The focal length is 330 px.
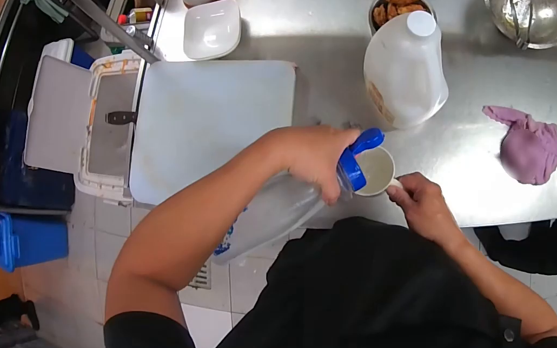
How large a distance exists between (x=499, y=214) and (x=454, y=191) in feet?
0.41

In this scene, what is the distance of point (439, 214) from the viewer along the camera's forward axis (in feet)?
1.45

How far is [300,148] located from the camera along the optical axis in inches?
15.12

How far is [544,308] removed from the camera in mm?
345

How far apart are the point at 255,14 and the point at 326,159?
1.947 ft

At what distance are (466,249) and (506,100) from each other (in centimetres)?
44.9

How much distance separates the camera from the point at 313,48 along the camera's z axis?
740 millimetres

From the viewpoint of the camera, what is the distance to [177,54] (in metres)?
0.81

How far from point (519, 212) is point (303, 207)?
1.778 ft

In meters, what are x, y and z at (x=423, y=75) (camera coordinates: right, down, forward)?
(0.218, -0.150, 0.455)

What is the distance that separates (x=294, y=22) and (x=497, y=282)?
28.76 inches

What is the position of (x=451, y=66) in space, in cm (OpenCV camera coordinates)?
(40.4, -25.1, 67.8)

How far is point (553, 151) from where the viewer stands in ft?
1.85

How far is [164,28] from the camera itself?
33.58 inches

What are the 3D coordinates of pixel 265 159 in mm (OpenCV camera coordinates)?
(-15, -16, 382)

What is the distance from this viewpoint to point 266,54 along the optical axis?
759mm

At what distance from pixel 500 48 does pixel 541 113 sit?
20.2 cm

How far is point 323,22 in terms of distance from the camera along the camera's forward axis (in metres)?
0.75
